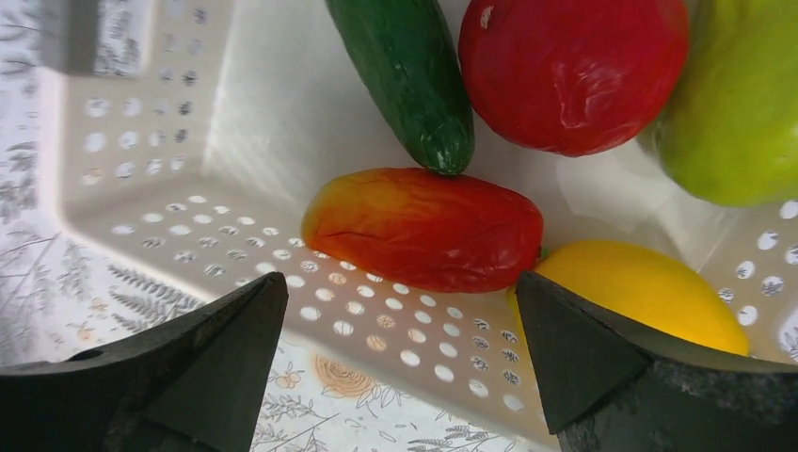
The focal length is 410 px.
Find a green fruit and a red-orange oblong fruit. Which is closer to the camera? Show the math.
Green fruit: at (726, 127), depth ≈ 13.2 cm
Red-orange oblong fruit: at (438, 233), depth ≈ 17.1 cm
Compare the depths: 13.2 < 17.1
Closer: green fruit
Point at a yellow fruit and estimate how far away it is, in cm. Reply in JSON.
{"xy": [638, 282], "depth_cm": 15.3}
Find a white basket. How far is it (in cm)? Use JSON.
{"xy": [189, 206], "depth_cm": 21.0}
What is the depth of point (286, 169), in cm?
22.2
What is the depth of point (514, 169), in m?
0.200
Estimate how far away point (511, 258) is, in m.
0.170
